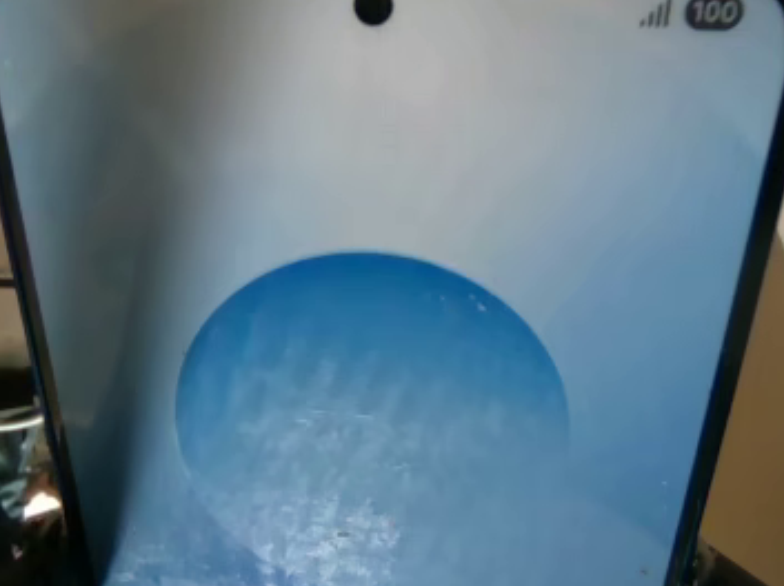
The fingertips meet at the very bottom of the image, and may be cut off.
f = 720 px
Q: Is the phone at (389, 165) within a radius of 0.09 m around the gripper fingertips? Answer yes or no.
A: yes
